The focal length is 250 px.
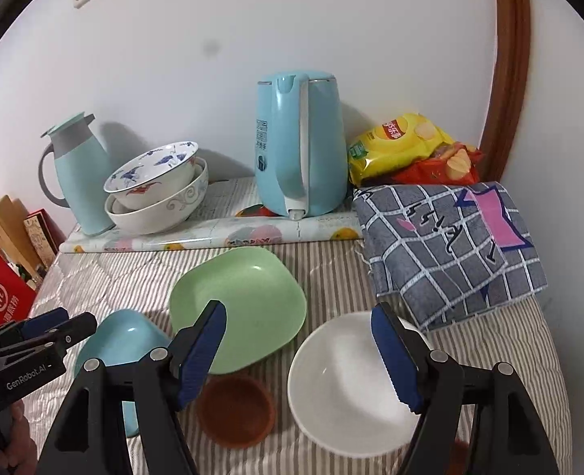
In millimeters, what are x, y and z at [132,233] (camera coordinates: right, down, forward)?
(-257, -8, 343)

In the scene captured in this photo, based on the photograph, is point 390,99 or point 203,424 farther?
point 390,99

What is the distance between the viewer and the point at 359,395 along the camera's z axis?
0.616 feet

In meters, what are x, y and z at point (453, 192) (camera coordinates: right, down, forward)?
(0.212, -0.060, 0.275)

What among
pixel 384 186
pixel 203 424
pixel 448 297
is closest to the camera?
pixel 203 424

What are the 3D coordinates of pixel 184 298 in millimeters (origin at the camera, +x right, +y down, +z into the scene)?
(-130, 72, 274)

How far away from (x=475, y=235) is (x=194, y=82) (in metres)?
0.505

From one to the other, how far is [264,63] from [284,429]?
0.498m

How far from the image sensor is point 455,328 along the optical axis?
229mm

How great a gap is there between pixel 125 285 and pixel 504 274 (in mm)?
541

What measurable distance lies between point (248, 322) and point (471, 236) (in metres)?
0.299

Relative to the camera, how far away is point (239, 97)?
38.3cm

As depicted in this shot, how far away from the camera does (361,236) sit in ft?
1.074

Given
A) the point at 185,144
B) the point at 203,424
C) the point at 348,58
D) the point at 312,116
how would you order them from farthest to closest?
the point at 185,144
the point at 348,58
the point at 312,116
the point at 203,424

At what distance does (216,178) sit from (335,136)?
28.2cm

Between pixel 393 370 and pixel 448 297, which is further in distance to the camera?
pixel 448 297

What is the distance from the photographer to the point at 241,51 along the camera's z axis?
32.6cm

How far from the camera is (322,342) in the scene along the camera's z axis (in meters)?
0.193

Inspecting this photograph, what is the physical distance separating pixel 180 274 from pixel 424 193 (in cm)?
34.5

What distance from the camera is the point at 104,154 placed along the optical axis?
37.5 centimetres

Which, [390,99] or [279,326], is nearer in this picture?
[279,326]

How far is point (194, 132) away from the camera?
0.422 m

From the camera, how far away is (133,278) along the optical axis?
320 mm
